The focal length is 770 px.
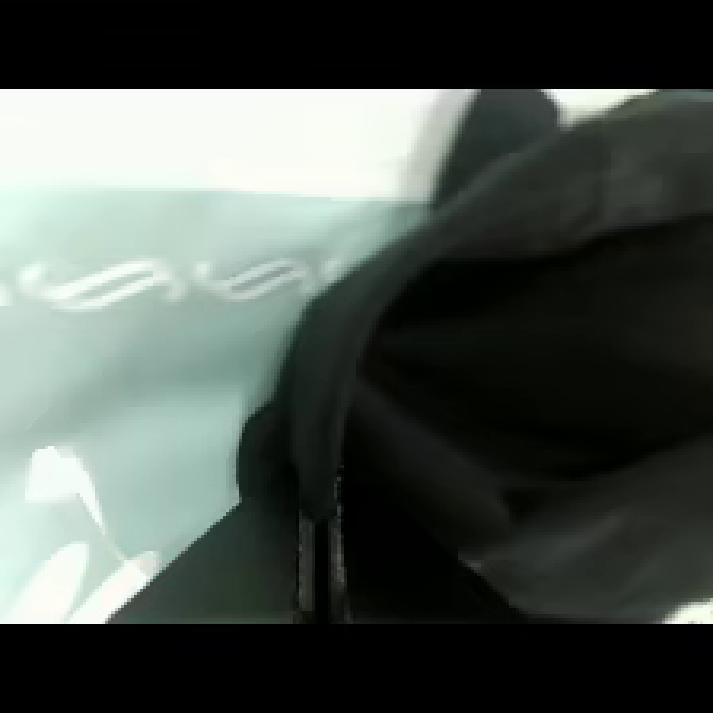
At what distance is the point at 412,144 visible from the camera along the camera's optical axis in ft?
0.589

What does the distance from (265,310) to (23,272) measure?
0.185 feet

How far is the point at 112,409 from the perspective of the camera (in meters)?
0.156

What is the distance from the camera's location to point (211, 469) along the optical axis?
0.184 m

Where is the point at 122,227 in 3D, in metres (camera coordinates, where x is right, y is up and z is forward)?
(-0.038, 0.026, 0.140)

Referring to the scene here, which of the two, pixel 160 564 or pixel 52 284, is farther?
pixel 160 564

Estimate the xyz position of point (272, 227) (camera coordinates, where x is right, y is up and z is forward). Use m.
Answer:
(-0.013, 0.030, 0.163)

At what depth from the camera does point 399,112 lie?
0.172 metres

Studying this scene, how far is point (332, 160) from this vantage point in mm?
166

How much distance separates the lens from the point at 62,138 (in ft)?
0.409

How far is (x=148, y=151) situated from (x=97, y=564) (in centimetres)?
9.3

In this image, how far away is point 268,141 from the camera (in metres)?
0.152

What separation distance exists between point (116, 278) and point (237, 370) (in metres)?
0.041

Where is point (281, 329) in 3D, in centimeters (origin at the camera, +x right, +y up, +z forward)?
(-1.2, 0.9, 17.9)

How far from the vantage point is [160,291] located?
0.151 meters

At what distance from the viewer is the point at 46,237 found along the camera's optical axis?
13.1 cm

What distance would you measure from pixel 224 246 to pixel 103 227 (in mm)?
27

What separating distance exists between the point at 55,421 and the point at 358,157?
85 millimetres

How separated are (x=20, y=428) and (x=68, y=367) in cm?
1.4
